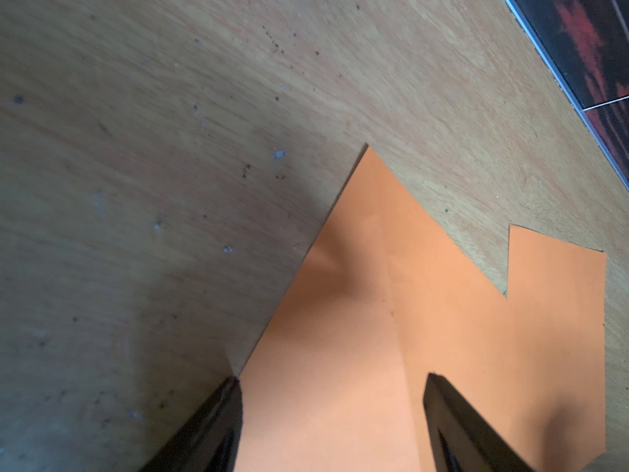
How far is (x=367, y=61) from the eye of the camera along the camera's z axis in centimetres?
14.0

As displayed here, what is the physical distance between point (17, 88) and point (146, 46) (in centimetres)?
3.8

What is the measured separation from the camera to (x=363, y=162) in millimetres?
134

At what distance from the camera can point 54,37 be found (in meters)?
0.086

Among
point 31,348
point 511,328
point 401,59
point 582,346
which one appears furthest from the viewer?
point 582,346

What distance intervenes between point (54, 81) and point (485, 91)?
23.6 centimetres

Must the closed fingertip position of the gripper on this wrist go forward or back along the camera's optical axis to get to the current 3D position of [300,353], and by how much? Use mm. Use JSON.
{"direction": "forward", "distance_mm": 19}

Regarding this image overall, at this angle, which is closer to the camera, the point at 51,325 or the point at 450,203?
the point at 51,325

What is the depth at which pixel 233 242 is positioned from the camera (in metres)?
0.105

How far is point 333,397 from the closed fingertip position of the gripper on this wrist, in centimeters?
3.0

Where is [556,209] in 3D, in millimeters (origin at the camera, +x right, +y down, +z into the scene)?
(221, -23, 229)

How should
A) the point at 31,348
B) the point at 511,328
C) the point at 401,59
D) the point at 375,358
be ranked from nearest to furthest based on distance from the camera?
the point at 31,348 < the point at 375,358 < the point at 401,59 < the point at 511,328

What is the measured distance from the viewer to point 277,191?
114mm

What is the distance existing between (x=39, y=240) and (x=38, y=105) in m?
0.037

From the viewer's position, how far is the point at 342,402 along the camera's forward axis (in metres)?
0.121

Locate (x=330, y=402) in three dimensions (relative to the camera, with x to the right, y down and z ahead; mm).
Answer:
(8, 71, 118)

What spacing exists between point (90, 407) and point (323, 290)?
0.278 feet

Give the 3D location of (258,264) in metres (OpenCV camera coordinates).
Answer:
(-0.022, 0.011, 0.108)

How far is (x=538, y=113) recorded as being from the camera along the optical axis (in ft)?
0.733

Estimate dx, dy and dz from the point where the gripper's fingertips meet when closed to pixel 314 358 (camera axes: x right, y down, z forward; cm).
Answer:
(-0.5, -0.1, 2.2)

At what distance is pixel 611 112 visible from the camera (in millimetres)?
290

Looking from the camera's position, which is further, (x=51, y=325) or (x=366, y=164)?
(x=366, y=164)

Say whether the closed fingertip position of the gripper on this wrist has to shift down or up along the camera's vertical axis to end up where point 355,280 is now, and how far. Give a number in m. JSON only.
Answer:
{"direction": "up", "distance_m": 0.031}

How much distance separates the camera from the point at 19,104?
0.270 ft

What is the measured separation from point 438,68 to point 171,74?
154 millimetres

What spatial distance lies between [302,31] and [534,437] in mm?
298

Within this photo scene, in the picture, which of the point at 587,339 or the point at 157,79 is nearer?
the point at 157,79
